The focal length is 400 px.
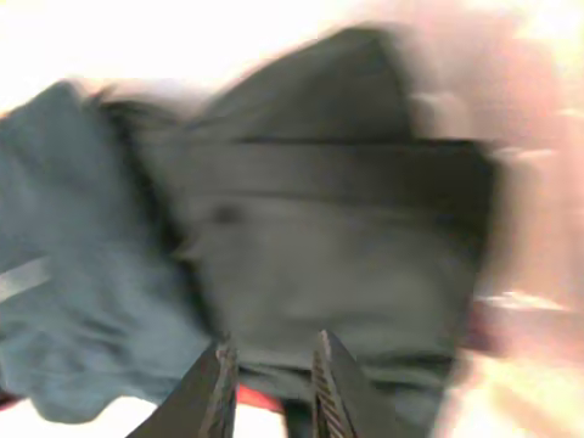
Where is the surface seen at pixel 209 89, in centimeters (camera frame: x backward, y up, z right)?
(-25.9, 8.6, -5.4)

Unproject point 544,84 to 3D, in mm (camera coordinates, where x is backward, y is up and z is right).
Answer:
(-243, 81, 152)

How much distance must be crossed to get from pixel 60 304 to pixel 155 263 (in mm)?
71

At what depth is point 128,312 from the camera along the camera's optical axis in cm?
23.1

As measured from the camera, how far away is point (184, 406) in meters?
0.060

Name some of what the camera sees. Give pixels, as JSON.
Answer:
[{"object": "black cloth", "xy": [338, 231]}]

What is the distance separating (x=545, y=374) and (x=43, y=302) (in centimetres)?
32.4

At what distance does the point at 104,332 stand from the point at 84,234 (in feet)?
0.203

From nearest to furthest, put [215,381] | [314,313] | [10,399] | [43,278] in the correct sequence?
[215,381], [314,313], [43,278], [10,399]

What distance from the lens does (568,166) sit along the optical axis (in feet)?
0.807

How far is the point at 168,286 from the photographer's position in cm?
22.9

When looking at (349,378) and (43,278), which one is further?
(43,278)

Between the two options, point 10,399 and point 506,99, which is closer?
point 506,99

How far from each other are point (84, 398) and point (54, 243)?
105mm

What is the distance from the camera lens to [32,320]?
0.245m

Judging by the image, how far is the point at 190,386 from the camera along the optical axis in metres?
0.066

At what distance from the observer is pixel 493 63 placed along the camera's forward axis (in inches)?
9.52

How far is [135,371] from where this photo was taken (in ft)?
0.792
